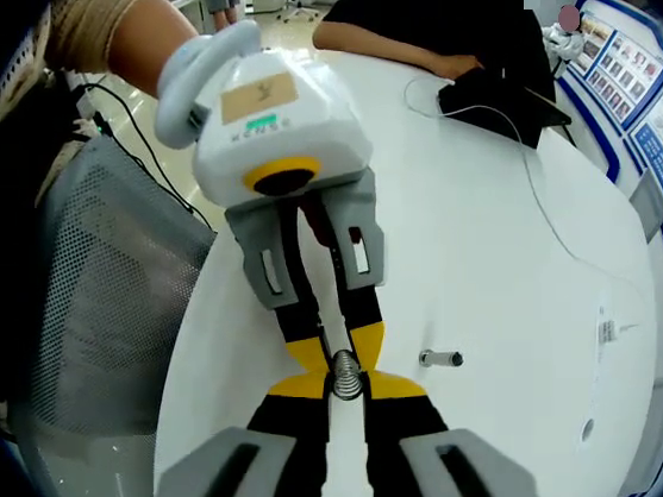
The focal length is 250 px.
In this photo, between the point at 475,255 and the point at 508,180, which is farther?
the point at 508,180

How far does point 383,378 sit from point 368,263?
62 mm

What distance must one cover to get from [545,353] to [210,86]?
388 mm

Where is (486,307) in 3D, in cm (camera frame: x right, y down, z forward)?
(16.6, 6.3, 22.9)

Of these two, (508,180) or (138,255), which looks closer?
(138,255)

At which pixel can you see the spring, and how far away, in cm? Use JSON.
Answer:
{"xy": [343, 373], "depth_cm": 11.4}

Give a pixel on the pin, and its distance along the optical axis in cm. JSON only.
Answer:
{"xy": [439, 358], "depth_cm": 17.3}

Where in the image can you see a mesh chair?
(104, 293)

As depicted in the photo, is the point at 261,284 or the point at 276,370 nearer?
the point at 261,284

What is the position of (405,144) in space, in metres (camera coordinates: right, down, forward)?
(0.098, -0.142, 0.311)

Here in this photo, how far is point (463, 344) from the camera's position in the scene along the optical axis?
0.21 m

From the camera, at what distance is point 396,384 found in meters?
0.09

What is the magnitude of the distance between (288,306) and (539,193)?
425mm

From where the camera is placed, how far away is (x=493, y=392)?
0.19 metres

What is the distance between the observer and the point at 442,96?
0.35m

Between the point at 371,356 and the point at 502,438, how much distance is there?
0.22 m

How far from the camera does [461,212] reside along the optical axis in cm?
27.3

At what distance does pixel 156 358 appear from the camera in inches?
8.24

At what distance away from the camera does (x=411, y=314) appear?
0.22 metres

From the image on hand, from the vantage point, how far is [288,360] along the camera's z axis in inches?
7.95
